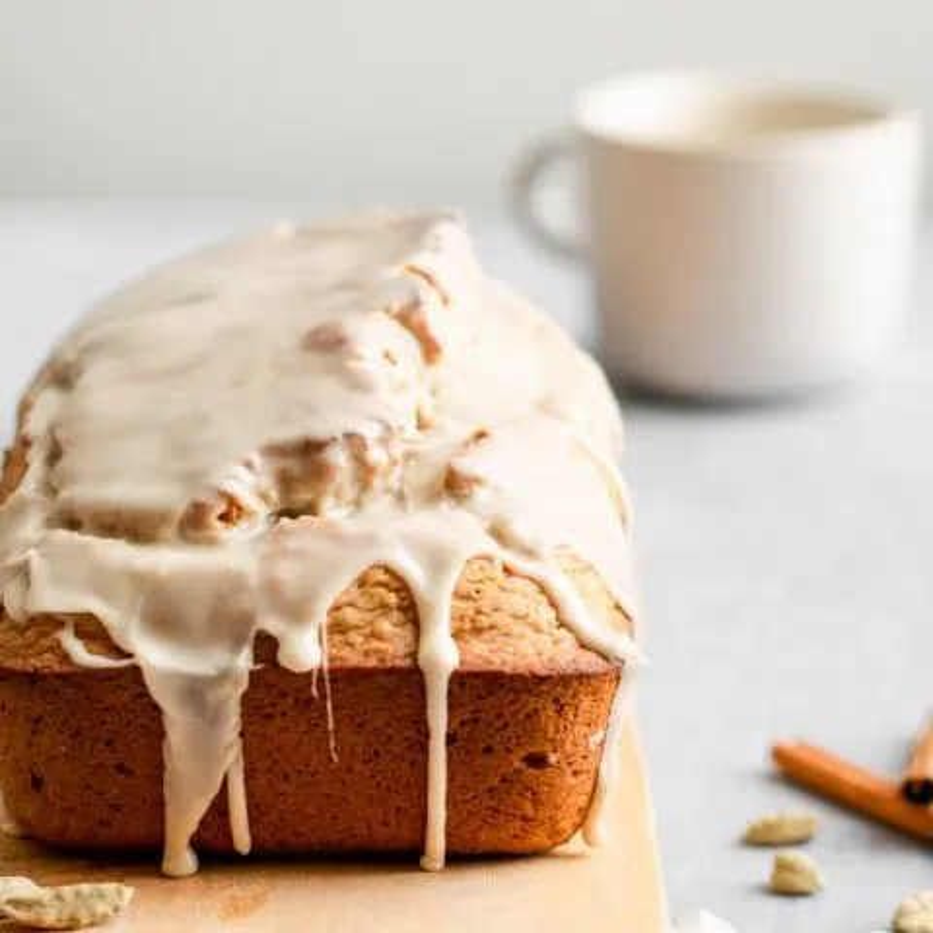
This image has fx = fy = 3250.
> Planning a pinch grasp: is the white ceramic mug narrower than the 25 cm finger gap? Format: JSON
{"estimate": true}
> Compute the depth of the white ceramic mug in camera coordinates. Measure in cm. Format: JSON
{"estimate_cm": 85.9}
> how long is the mug rim
Measure in cm. Format: JSON
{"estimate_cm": 9.5}
